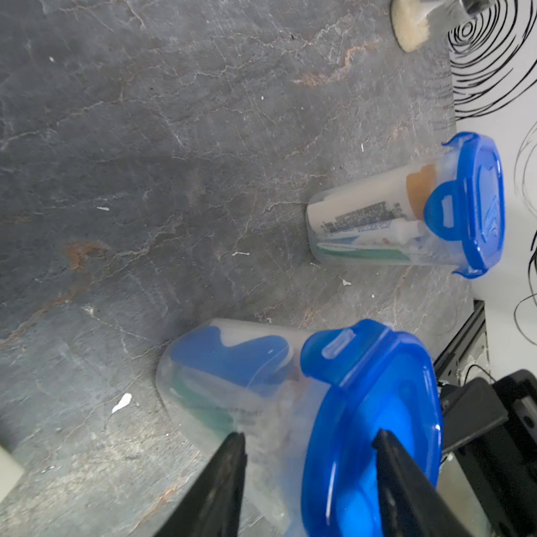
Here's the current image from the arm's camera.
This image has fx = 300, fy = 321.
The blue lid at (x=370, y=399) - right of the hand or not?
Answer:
yep
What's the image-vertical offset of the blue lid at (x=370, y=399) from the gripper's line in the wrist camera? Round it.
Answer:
up 1 cm
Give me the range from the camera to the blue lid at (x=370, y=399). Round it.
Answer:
10 cm
